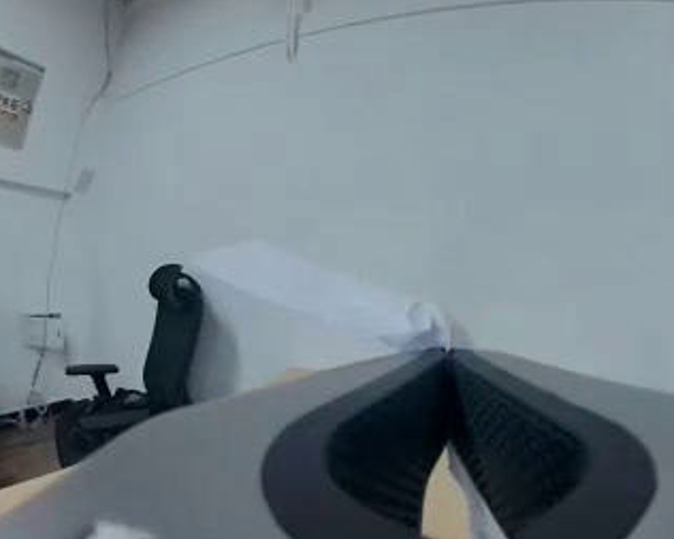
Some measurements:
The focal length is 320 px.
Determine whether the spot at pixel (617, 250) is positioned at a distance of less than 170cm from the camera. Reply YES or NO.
YES

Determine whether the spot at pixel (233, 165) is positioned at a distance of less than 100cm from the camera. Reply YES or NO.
NO

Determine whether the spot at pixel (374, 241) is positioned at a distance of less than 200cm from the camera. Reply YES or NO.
YES

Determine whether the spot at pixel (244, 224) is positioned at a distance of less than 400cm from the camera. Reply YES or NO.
YES

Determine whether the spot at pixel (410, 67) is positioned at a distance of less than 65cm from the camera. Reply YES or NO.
NO

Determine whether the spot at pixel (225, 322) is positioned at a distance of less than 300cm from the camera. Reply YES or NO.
YES

